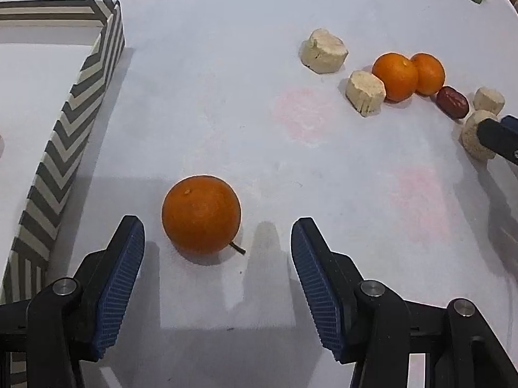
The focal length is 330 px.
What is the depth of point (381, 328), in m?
0.061
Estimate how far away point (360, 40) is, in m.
0.237
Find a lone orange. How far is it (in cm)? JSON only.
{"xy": [201, 221], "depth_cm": 11.9}
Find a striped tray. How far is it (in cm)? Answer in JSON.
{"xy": [71, 113], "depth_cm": 13.3}
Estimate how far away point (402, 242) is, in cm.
14.9
